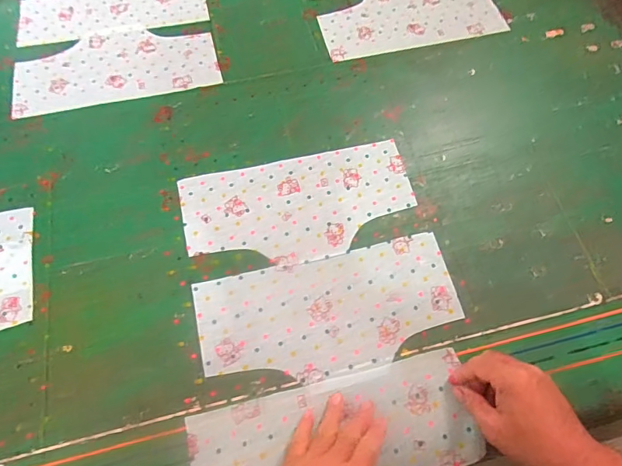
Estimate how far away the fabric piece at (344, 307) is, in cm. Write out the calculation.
Opposite edges: (199, 345), (455, 288)
Actual span ≈ 32.7 cm
Span in pixels = sqrt((455 - 199)^2 + (345 - 288)^2) = 262 px
Focal length ≈ 440 px
Distance = focal length * actual span / span in pixels = 440 * 32.7 / 262 = 54.9 cm
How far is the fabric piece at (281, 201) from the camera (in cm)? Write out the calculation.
Opposite edges: (183, 231), (412, 188)
Actual span ≈ 32.7 cm
Span in pixels = sqrt((412 - 183)^2 + (231 - 188)^2) = 233 px
Distance = focal length * actual span / span in pixels = 440 * 32.7 / 233 = 61.8 cm
